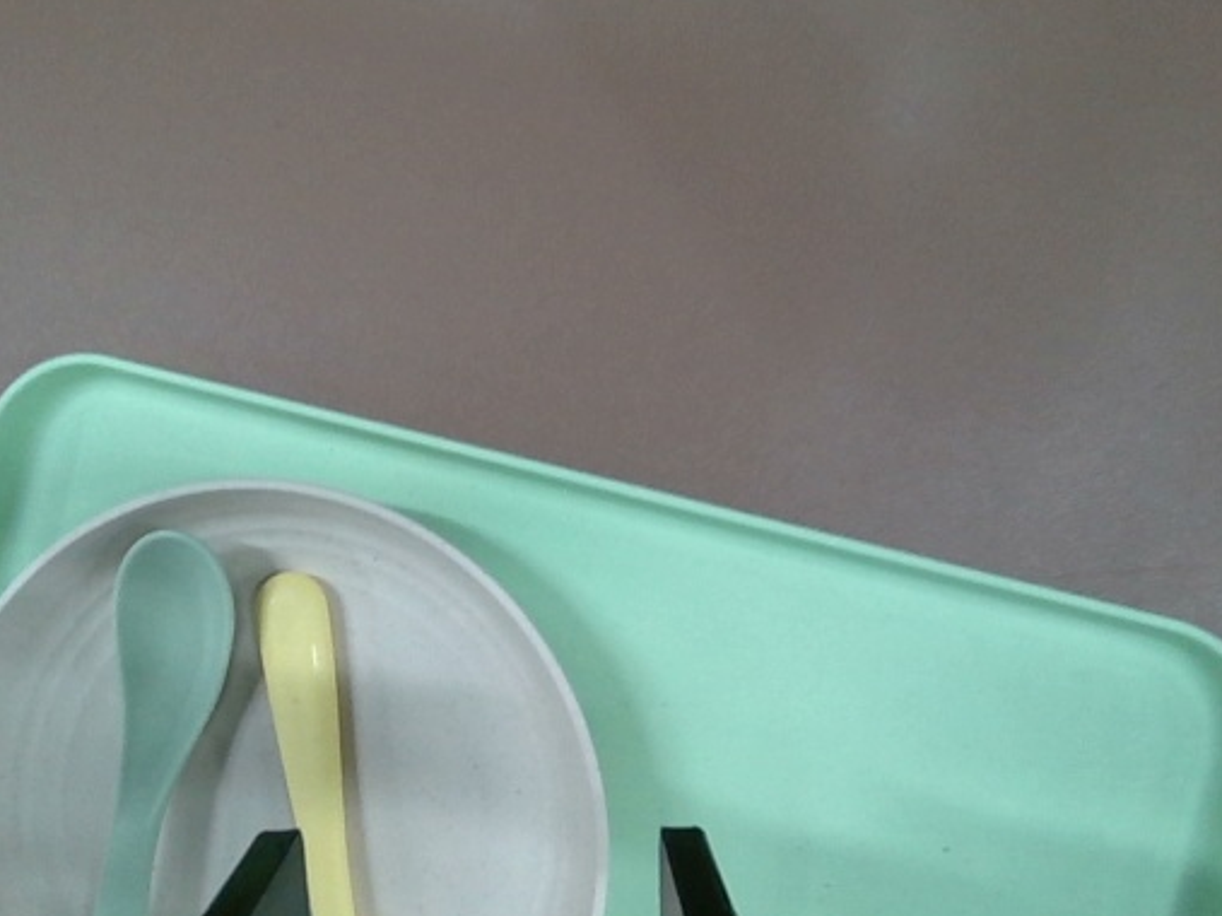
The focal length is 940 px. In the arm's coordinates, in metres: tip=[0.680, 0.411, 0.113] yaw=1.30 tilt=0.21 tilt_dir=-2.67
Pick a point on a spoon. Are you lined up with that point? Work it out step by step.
Spoon: pixel (177, 618)
Going straight down, the gripper lands at: (551, 756)
Gap right in the picture ≈ -0.110 m
Gap up in the picture ≈ 0.040 m
Picture right, in the arm's axes = (cos(yaw), sin(yaw)) = (cos(1.30), sin(1.30)) = (0.267, 0.964)
Picture up, in the arm's axes = (-sin(yaw), cos(yaw)) = (-0.964, 0.267)
Move = gap right × picture right + gap up × picture up = -0.110 × (0.267, 0.964) + 0.040 × (-0.964, 0.267) = (-0.068, -0.095) m
New position = tip + move = (0.680, 0.411) + (-0.068, -0.095) = (0.612, 0.316) m
Length of the move = √((-0.068)² + (-0.095)²) = 0.117 m
Lined up (within 0.02 m)? 0.117 ≥ 0.02, so no
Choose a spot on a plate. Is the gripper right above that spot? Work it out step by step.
Plate: pixel (476, 806)
Going straight down, the gripper lands at: (551, 756)
Gap right in the picture ≈ -0.024 m
Gap up in the picture ≈ -0.016 m
Picture right, in the arm's axes = (cos(yaw), sin(yaw)) = (cos(1.30), sin(1.30)) = (0.267, 0.964)
Picture up, in the arm's axes = (-sin(yaw), cos(yaw)) = (-0.964, 0.267)
Move = gap right × picture right + gap up × picture up = -0.024 × (0.267, 0.964) + (-0.016) × (-0.964, 0.267) = (0.009, -0.027) m
New position = tip + move = (0.680, 0.411) + (0.009, -0.027) = (0.689, 0.384) m
Length of the move = √(0.009² + (-0.027)²) = 0.028 m
Lined up (within 0.02 m)? 0.028 ≥ 0.02, so no
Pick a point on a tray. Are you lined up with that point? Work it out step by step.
Tray: pixel (936, 762)
Going straight down, the gripper lands at: (551, 756)
Gap right in the picture ≈ 0.107 m
Gap up in the picture ≈ -0.004 m
Picture right, in the arm's axes = (cos(yaw), sin(yaw)) = (cos(1.30), sin(1.30)) = (0.267, 0.964)
Picture up, in the arm's axes = (-sin(yaw), cos(yaw)) = (-0.964, 0.267)
Move = gap right × picture right + gap up × picture up = 0.107 × (0.267, 0.964) + (-0.004) × (-0.964, 0.267) = (0.032, 0.102) m
New position = tip + move = (0.680, 0.411) + (0.032, 0.102) = (0.712, 0.513) m
Length of the move = √(0.032² + 0.102²) = 0.107 m
Lined up (within 0.02 m)? 0.107 ≥ 0.02, so no
